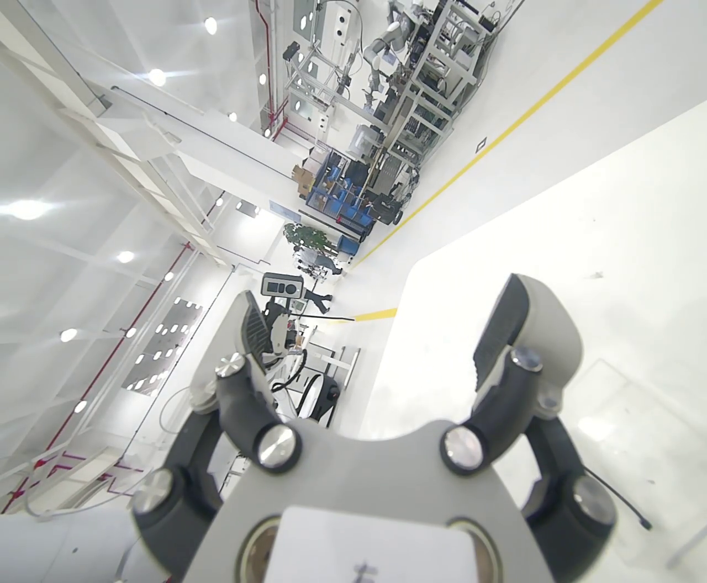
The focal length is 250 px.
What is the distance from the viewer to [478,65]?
341.2 centimetres

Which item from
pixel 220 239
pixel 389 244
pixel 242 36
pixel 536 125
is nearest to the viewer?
pixel 536 125

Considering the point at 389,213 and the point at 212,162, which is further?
the point at 212,162

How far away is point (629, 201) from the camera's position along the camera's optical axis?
0.282m

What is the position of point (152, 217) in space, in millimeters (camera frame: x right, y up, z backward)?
(-5057, 1263, -5605)

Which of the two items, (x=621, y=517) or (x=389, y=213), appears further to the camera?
(x=389, y=213)

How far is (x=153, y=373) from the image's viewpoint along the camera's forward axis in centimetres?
571.2

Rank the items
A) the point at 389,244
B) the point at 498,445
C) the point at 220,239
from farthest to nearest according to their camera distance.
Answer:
the point at 220,239
the point at 389,244
the point at 498,445

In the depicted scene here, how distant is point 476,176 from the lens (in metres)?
2.229

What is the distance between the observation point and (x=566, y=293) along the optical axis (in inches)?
11.89

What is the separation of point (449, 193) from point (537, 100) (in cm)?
97.9

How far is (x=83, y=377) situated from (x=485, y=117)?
846.1cm

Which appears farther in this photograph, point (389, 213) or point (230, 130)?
point (230, 130)

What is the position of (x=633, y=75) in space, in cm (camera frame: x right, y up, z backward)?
(128.6, 97.8, -121.3)

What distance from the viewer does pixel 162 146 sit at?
447.9cm

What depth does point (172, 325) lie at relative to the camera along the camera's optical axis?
236.27 inches

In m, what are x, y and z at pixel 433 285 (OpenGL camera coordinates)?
(0.148, -0.031, -0.623)

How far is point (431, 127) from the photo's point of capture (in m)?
3.499

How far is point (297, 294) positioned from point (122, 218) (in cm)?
689.4

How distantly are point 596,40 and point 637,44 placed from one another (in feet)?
1.407

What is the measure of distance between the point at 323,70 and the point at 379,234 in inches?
113.95

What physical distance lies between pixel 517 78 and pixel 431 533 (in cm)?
325.3

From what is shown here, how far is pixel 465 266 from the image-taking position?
530 mm
